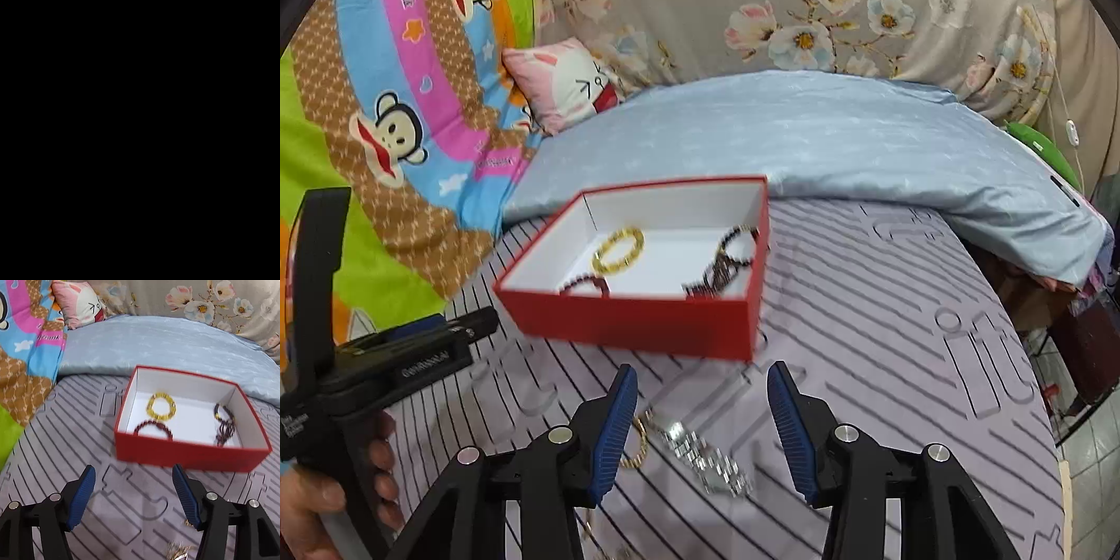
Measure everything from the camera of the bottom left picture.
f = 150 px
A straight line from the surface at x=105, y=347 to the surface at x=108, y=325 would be 388 millimeters long.
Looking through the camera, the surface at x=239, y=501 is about 171 millimeters away.
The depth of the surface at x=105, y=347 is 444 millimeters.
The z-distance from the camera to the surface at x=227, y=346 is 660 millimeters.
